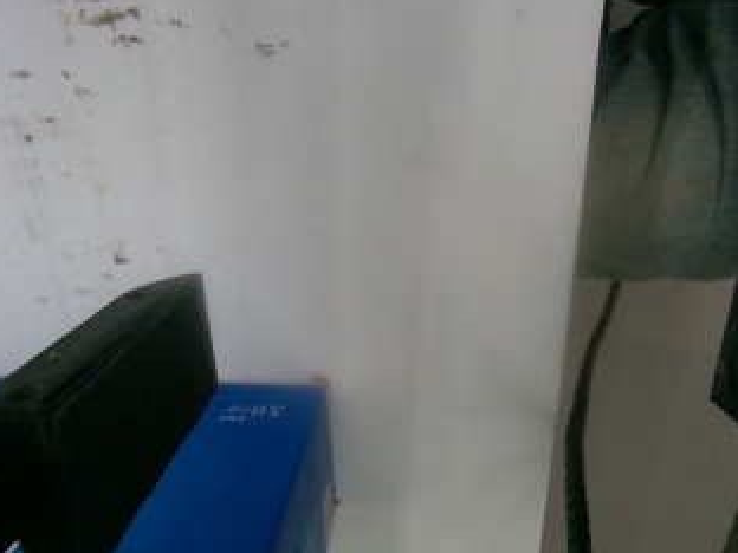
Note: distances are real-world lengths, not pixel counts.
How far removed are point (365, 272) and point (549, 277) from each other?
0.340 ft

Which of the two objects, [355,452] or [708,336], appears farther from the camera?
[708,336]

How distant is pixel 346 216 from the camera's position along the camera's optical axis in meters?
0.280

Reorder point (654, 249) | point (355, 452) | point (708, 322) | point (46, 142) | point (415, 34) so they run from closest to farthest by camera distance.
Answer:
point (415, 34)
point (46, 142)
point (355, 452)
point (654, 249)
point (708, 322)

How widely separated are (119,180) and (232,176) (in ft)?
0.204

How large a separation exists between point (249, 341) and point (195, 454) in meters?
0.072

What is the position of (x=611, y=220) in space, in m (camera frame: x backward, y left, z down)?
(-0.382, -0.188, -0.043)

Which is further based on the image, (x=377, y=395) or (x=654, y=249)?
(x=654, y=249)

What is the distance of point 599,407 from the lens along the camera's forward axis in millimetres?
1062

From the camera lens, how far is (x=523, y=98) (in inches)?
9.81

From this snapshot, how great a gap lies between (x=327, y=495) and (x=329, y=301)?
0.414 feet

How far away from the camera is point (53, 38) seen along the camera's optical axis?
0.264 m

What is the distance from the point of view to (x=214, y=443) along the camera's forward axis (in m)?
0.274

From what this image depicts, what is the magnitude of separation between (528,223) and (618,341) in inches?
33.79

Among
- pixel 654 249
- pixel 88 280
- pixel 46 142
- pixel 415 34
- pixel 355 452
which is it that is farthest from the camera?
pixel 654 249

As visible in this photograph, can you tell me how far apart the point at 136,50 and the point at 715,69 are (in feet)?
1.204

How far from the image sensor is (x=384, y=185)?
272mm

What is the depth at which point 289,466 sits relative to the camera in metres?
0.257

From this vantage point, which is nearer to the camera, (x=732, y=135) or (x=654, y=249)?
(x=732, y=135)

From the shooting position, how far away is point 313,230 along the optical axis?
285 mm

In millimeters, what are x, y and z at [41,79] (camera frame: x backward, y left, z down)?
(-271, 164, -100)

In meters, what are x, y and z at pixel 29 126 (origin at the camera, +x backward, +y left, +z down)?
(-0.281, 0.176, -0.078)

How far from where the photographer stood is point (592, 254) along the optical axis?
402mm
